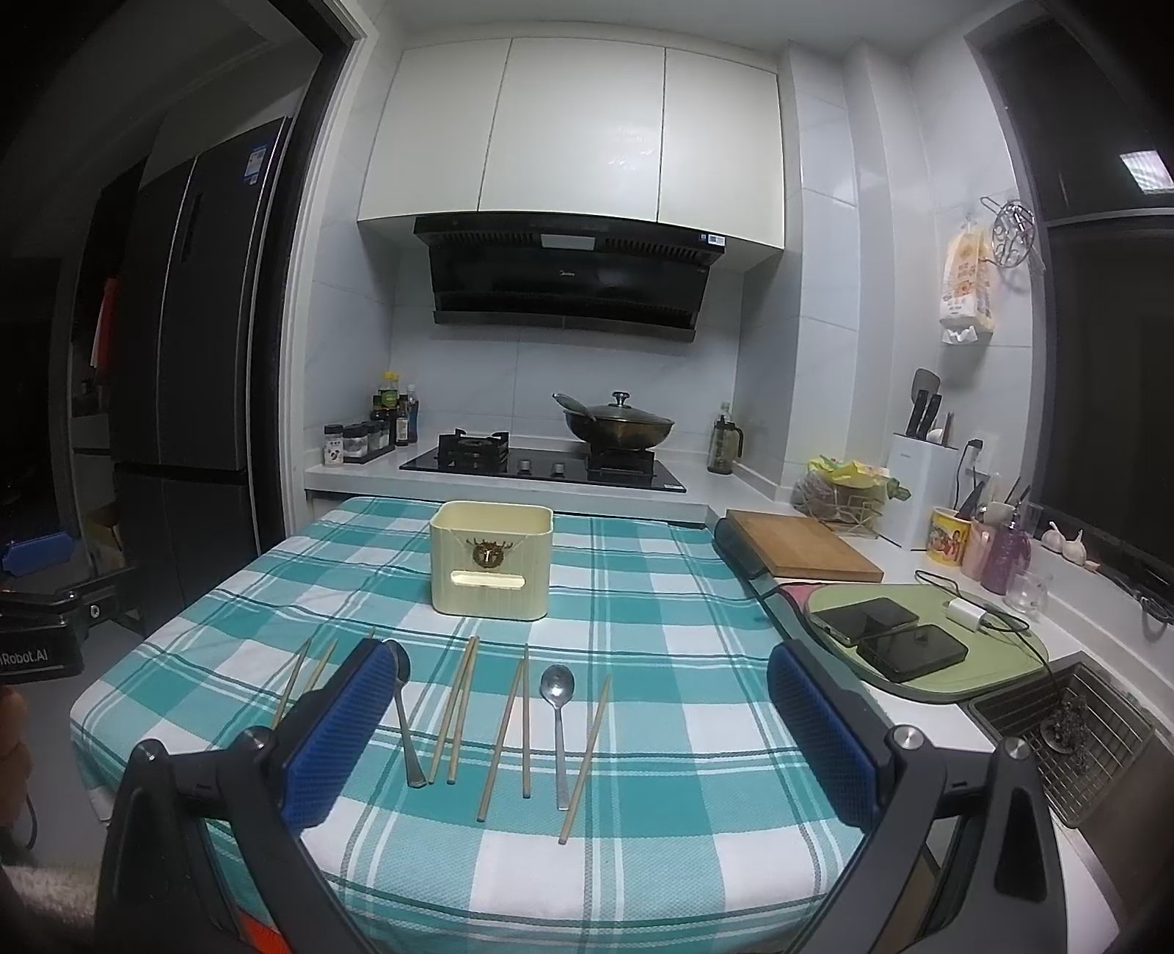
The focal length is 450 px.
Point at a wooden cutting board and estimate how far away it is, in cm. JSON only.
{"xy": [797, 548], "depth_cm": 71.6}
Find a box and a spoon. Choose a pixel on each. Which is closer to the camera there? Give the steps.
Box: pixel (491, 551), depth ≈ 56.1 cm
Spoon: pixel (556, 687), depth ≈ 44.3 cm
Comparison: 44.3 < 56.1
Closer to the camera: spoon
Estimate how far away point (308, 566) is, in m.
0.658
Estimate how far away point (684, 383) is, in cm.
154.2
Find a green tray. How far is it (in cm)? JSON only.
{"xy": [935, 687], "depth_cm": 33.0}
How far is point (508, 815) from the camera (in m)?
0.291
